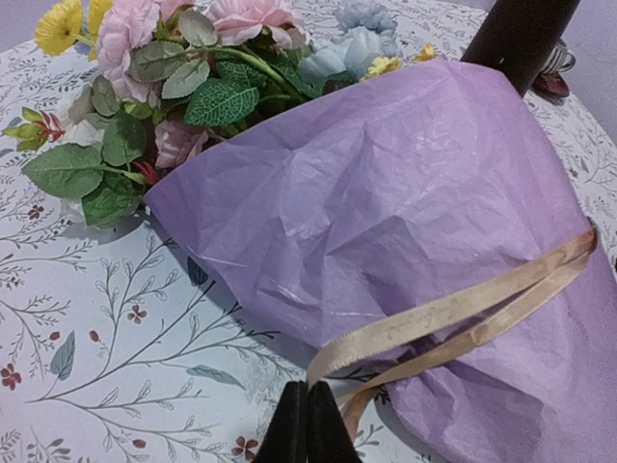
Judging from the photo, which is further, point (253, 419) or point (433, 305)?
point (253, 419)

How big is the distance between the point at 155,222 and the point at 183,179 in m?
0.072

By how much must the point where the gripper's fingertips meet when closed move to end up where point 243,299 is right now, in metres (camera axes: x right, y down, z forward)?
(-0.031, -0.017, 0.062)

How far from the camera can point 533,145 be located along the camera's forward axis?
16.2 centimetres

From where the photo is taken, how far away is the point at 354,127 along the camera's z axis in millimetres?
150

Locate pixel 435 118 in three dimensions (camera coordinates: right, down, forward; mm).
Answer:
(65, -55, 150)

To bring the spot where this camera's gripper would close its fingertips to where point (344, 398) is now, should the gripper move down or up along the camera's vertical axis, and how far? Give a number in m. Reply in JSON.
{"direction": "down", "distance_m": 0.049}

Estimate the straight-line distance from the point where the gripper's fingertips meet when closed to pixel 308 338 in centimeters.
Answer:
5.3

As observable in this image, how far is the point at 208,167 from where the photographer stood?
15.3 cm

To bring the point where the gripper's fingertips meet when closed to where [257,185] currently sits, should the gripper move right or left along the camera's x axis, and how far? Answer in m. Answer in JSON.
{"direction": "left", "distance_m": 0.023}

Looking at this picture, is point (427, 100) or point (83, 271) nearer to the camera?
point (427, 100)

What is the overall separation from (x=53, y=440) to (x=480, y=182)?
28.3cm

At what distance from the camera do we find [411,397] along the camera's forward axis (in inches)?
5.80

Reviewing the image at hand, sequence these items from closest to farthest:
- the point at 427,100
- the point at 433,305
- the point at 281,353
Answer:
1. the point at 433,305
2. the point at 427,100
3. the point at 281,353

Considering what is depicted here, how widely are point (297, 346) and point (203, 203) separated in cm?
10.0

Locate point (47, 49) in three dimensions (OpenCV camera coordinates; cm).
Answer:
(-20.6, -14.1, 17.9)

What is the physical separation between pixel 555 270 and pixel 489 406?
78mm

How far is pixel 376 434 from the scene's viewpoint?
6.60 inches

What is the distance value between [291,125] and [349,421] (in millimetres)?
166

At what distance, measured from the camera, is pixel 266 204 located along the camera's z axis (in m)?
0.152

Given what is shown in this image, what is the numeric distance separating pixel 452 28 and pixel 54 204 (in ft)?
2.005

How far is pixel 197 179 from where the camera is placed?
6.13 inches

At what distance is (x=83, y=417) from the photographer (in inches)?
5.63

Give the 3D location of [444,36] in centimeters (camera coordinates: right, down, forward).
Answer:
(22.2, -30.6, 43.3)

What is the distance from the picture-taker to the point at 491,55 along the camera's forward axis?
0.296 metres

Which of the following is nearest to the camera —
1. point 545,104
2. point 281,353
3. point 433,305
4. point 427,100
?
point 433,305
